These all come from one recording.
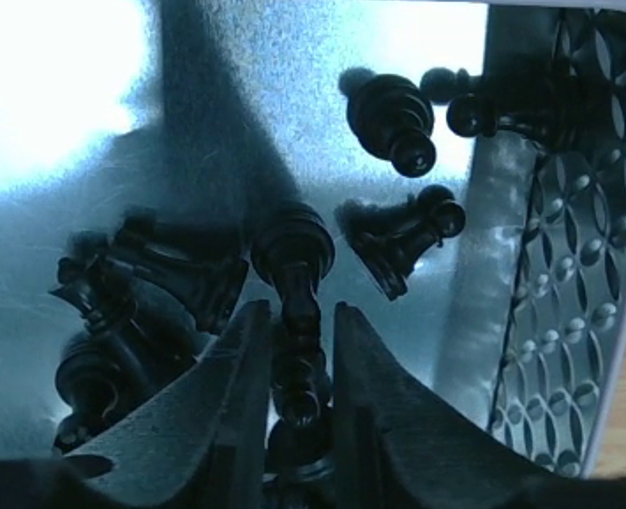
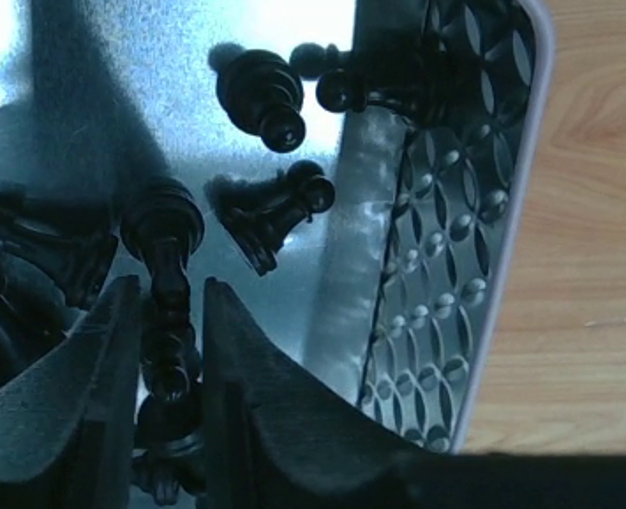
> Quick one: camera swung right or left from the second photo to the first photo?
left
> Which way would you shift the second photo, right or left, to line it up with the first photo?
right
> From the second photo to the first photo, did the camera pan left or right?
left
